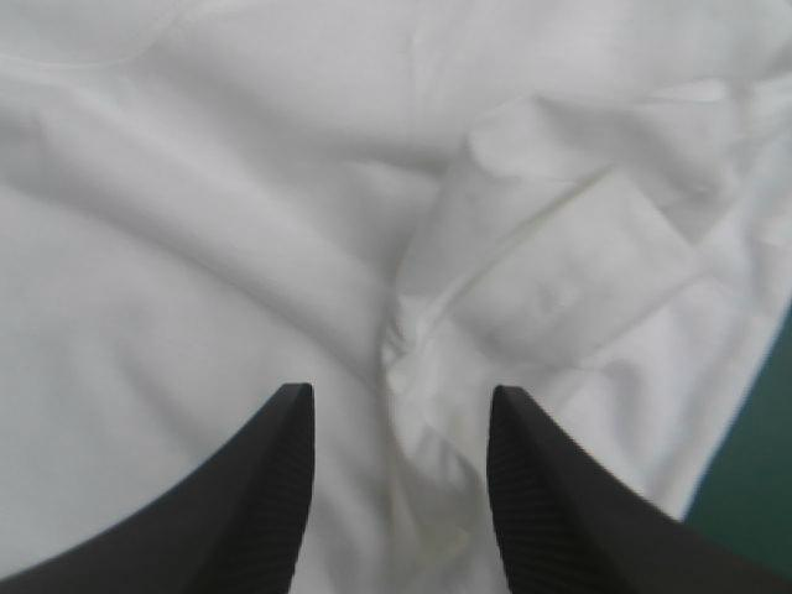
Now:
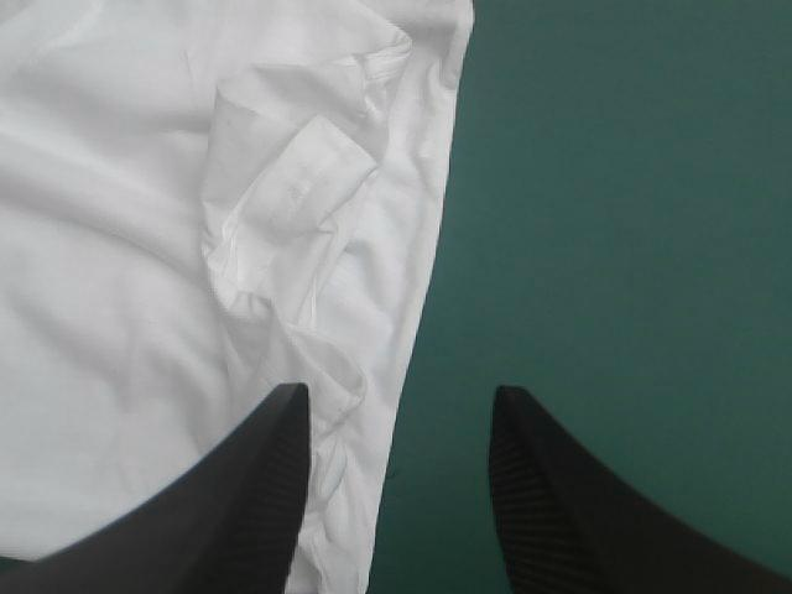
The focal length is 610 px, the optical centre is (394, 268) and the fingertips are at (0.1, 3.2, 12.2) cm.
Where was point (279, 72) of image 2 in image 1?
[581, 108]
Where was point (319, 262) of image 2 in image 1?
[559, 404]
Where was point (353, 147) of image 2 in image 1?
[668, 240]
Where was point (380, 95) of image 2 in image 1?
[750, 156]
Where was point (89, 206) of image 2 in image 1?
[232, 254]
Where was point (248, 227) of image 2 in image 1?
[456, 326]
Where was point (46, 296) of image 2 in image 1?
[165, 367]
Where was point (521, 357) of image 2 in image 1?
out of view
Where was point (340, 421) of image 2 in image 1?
out of view
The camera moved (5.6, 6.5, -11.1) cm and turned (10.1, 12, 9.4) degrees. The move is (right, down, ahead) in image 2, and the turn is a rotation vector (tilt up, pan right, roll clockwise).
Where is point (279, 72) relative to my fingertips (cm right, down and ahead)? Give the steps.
Same point in image 1: (581, 108)
Lens distortion: small
Corrected for the turn = (581, 108) rotated by (-10.1, -12, -9.4) degrees = (427, 206)
Parallax in x = 427 - 279 = 148 px
Pixels from centre = 427 - 394 = 33 px
Depth = (focal length · move right - pixels from centre · move ahead) / parallax = (610 · 5.6 - 33 · (-11.1)) / 148 = (3416 - (-366.3)) / 148 = 3782.3 / 148 = 25.6 cm
Right of the camera = (x - centre x) · depth / focal length = (279 - 394) · 25.6 / 610 = -4.8 cm
Down from the camera = (y - centre y) · depth / focal length = (72 - 268) · 25.6 / 610 = -8.2 cm
From the fingertips = (right, down, depth) - fingertips = (-4.8, -8.2, 25.6) - (0.1, 3.2, 12.2) = (-4.9, -11.4, 13.4) cm
Between the fingers? no
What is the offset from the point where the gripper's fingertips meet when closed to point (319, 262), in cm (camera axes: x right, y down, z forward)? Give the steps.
Same point in image 1: (559, 404)
Lens distortion: small
Corrected for the turn = (559, 404) rotated by (-10.1, -12, -9.4) degrees = (462, 495)
Parallax in y = 495 - 262 = 233 px
Pixels from centre = 495 - 268 = 227 px
Depth = (focal length · move down - pixels from centre · move ahead) / parallax = (610 · 6.5 - 227 · (-11.1)) / 233 = (3965 - (-2519.7)) / 233 = 6484.7 / 233 = 27.8 cm
Right of the camera = (x - centre x) · depth / focal length = (319 - 394) · 27.8 / 610 = -3.4 cm
Down from the camera = (y - centre y) · depth / focal length = (262 - 268) · 27.8 / 610 = -0.3 cm
From the fingertips = (right, down, depth) - fingertips = (-3.4, -0.3, 27.8) - (0.1, 3.2, 12.2) = (-3.5, -3.5, 15.6) cm
Between the fingers? no
